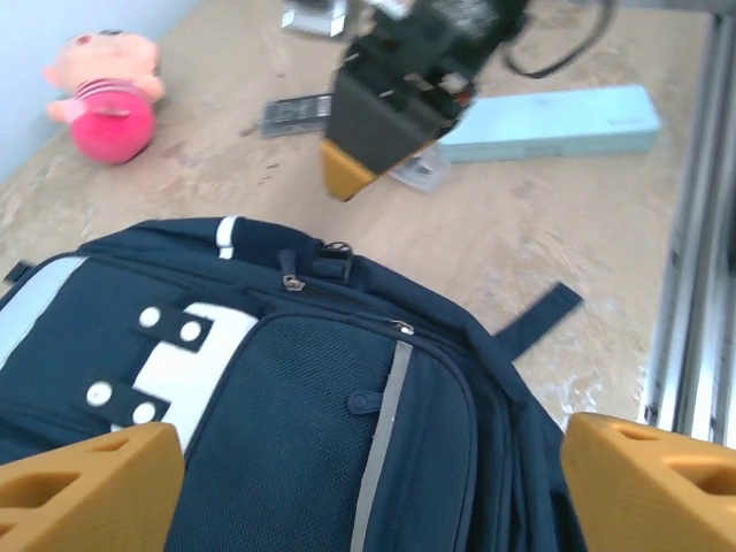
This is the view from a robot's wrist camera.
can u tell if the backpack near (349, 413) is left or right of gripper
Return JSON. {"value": "left"}
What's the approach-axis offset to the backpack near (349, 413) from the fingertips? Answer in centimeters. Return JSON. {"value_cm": 12.8}
